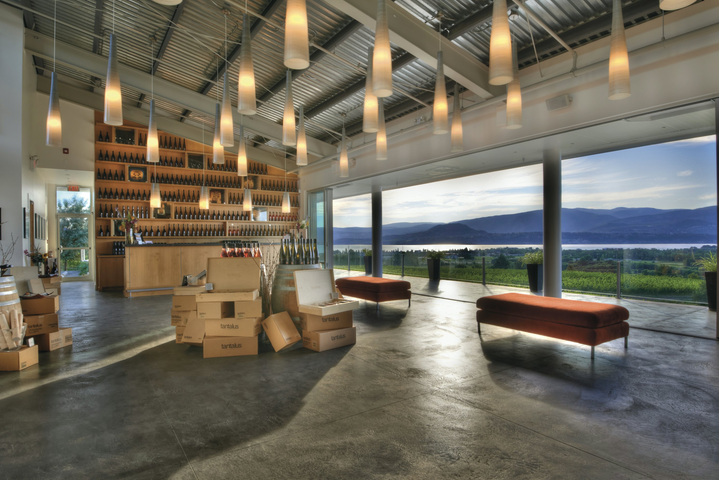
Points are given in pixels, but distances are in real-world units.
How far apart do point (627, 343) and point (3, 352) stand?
6.42 metres

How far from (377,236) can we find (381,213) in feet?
2.18

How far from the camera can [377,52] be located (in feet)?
10.9

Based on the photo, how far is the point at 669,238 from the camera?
7.56m

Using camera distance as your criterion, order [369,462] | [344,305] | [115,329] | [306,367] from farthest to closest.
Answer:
[115,329] → [344,305] → [306,367] → [369,462]

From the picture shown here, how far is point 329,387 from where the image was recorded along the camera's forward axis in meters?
3.24

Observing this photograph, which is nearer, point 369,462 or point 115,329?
point 369,462

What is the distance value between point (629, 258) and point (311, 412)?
7489mm

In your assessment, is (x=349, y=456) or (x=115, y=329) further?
(x=115, y=329)

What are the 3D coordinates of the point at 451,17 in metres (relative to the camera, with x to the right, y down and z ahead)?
(1.31, -3.15, 5.63)

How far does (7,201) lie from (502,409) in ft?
30.3

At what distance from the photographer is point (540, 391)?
3.11 metres

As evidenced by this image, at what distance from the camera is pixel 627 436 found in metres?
2.35

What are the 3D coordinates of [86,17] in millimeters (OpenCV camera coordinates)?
(-5103, -4146, 7449)

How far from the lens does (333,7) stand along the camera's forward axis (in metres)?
5.95

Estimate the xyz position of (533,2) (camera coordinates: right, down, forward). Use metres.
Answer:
(2.22, -3.02, 5.04)

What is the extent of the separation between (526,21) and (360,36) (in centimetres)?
254

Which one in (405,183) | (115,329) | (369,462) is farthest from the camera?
(405,183)

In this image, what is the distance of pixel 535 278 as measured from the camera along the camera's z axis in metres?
9.54

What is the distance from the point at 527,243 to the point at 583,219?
78.2 inches

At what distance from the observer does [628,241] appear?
7798 mm

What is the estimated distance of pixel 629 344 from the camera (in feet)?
15.0

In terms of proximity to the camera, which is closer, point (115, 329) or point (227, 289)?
point (227, 289)
